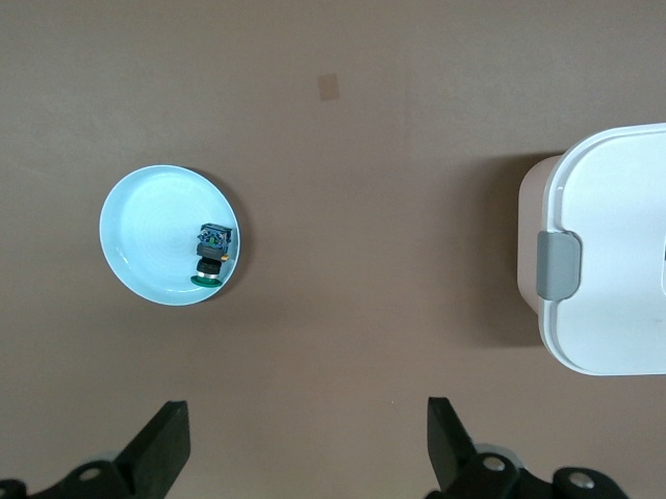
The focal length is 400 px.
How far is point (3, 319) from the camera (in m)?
0.574
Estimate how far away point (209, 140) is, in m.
0.507
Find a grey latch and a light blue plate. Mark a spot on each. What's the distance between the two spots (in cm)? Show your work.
Grey latch: pixel (558, 248), depth ≈ 36.0 cm
Light blue plate: pixel (156, 210), depth ≈ 52.8 cm
Gap across the image ≈ 43.9 cm
Depth gap = 52.8 - 36.0 = 16.8 cm
Total distance = sqrt(gap across the image^2 + depth gap^2) = sqrt(43.9^2 + 16.8^2) = 47.0 cm
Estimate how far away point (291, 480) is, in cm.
61.2
